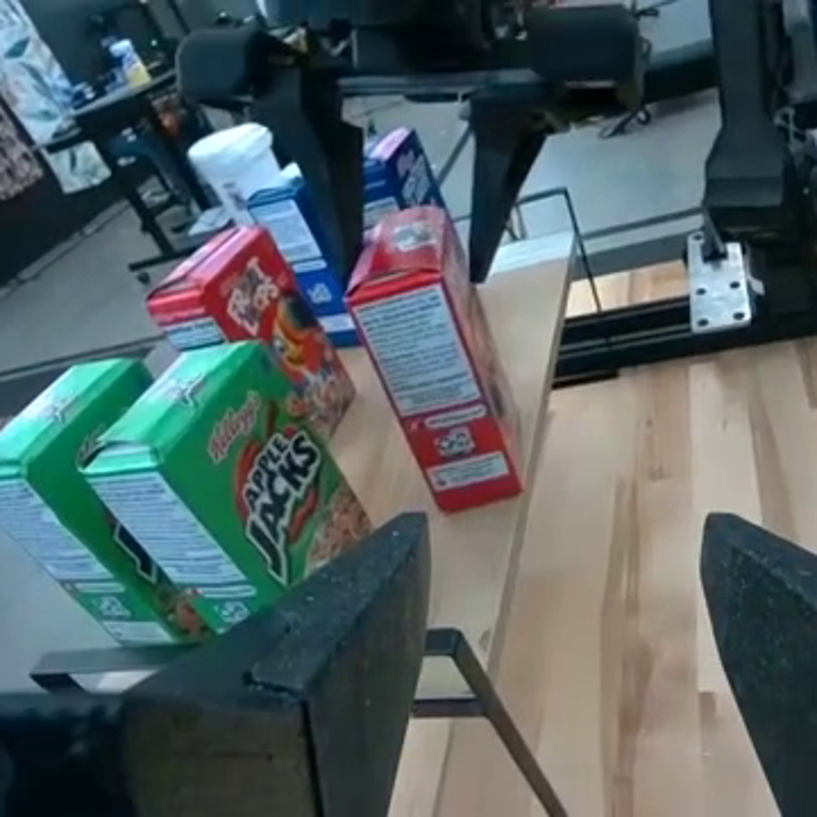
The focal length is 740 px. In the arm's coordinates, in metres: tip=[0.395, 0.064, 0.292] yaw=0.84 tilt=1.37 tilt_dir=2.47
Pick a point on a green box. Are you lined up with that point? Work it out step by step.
Green box: at (23, 484)
Where the gripper would land, going straight down: below the image
Offset right in the image ≈ -0.206 m
Offset up in the image ≈ 0.132 m
Image right, in the arm's axes = (cos(yaw), sin(yaw)) = (cos(0.84), sin(0.84)) = (0.667, 0.745)
Image up, in the arm's axes = (-sin(yaw), cos(yaw)) = (-0.745, 0.667)
Move = offset right × image right + offset up × image up = -0.206 × (0.667, 0.745) + 0.132 × (-0.745, 0.667) = (-0.236, -0.065) m
Goal = tip + move = (0.395, 0.064) + (-0.236, -0.065) = (0.159, -0.001) m
Distance to move = √((-0.236)² + (-0.065)²) = 0.245 m
Lined up (within 0.02 m)? 0.245 ≥ 0.02, so no
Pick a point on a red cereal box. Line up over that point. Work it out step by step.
Red cereal box: at (225, 302)
Where the gripper would land, going straight down: below the image
Offset right in the image ≈ -0.170 m
Offset up in the image ≈ 0.272 m
Image right, in the arm's axes = (cos(yaw), sin(yaw)) = (cos(0.84), sin(0.84)) = (0.667, 0.745)
Image up, in the arm's axes = (-sin(yaw), cos(yaw)) = (-0.745, 0.667)
Move = offset right × image right + offset up × image up = -0.170 × (0.667, 0.745) + 0.272 × (-0.745, 0.667) = (-0.316, 0.055) m
Goal = tip + move = (0.395, 0.064) + (-0.316, 0.055) = (0.079, 0.119) m
Distance to move = √((-0.316)² + 0.055²) = 0.321 m
Lined up to begin with (within 0.02 m)? 0.321 ≥ 0.02, so no
